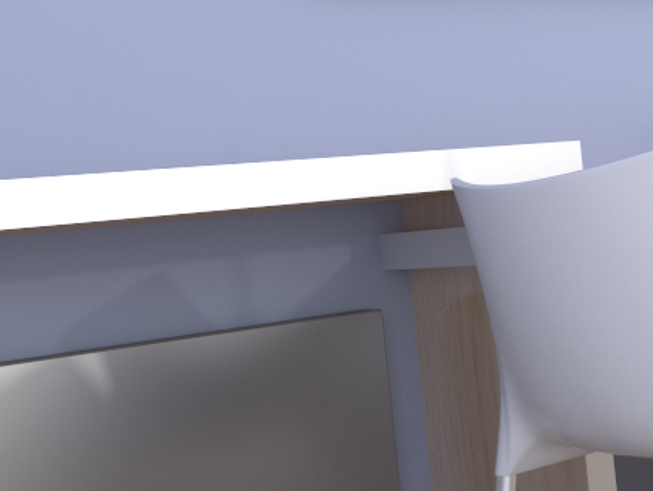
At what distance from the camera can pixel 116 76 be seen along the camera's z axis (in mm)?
2324

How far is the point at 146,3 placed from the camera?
236 centimetres

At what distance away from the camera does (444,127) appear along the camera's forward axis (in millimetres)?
2652

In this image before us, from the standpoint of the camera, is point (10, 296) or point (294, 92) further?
point (294, 92)

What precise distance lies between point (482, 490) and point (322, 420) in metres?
0.32

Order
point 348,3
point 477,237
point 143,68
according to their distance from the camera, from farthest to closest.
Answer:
point 348,3, point 143,68, point 477,237

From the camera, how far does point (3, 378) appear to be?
213 centimetres

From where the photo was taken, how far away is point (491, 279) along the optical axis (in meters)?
1.84

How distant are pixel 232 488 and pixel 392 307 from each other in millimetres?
475

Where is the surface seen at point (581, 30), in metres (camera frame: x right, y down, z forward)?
(0.53, -0.45, 2.84)

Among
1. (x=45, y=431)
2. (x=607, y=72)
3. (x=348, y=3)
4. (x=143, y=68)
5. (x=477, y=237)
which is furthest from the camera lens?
(x=607, y=72)

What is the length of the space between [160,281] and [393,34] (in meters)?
0.66

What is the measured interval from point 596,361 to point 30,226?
729 millimetres

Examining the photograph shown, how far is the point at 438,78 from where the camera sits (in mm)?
2651

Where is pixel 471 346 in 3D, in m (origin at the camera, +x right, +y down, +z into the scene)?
(0.26, 0.18, 2.45)

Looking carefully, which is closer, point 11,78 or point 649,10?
point 11,78

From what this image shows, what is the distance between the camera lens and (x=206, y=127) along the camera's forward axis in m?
2.40

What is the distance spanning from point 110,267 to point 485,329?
649 millimetres

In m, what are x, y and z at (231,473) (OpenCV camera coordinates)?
(-0.15, 0.37, 2.31)

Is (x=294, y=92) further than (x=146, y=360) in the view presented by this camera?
Yes

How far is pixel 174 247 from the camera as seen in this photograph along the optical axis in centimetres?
236

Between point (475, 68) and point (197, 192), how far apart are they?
3.21 feet

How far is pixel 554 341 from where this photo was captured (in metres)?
1.74
